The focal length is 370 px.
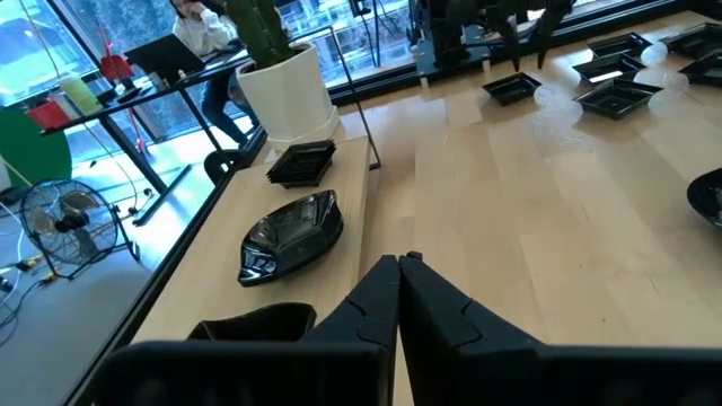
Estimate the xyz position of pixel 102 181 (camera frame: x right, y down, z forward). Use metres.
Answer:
(-2.205, -0.216, 3.041)

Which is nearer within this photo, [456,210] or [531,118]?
[456,210]

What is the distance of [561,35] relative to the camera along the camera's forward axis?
601 mm

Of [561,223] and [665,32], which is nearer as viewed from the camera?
[561,223]

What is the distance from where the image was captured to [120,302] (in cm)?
179.3

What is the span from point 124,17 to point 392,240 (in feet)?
11.91

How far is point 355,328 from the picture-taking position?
0.202 ft

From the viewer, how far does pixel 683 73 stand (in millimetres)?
431

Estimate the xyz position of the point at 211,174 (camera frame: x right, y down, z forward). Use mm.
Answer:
(-268, -57, 639)

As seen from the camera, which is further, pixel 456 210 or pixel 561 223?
pixel 456 210

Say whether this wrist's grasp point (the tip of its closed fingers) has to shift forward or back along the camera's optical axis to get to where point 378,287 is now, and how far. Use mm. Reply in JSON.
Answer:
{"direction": "back", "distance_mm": 29}

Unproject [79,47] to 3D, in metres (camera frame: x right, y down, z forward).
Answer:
(-2.420, -1.349, 3.069)

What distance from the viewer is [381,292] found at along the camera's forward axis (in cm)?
7.7

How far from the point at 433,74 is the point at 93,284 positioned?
7.291 ft

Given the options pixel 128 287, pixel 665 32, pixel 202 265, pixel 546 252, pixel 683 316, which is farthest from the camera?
pixel 128 287

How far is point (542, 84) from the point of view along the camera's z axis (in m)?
0.53

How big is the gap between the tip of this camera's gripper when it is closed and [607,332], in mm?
205

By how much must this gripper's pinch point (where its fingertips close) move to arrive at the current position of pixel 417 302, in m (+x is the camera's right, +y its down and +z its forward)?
(0.001, 0.001, -0.032)

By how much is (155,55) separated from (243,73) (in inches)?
66.82

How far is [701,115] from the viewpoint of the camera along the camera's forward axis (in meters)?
0.37

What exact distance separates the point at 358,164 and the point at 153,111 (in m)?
3.58

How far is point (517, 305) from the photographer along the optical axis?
0.27 metres

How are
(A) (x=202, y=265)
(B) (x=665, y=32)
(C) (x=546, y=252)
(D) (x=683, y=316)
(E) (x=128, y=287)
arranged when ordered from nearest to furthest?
(D) (x=683, y=316), (C) (x=546, y=252), (A) (x=202, y=265), (B) (x=665, y=32), (E) (x=128, y=287)

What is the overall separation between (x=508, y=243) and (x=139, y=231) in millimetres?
2564

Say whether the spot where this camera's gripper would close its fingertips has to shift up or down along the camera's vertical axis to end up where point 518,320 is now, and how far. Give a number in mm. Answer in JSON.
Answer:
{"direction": "down", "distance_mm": 63}

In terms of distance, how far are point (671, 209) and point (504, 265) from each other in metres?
0.14

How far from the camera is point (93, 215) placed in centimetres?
209.1
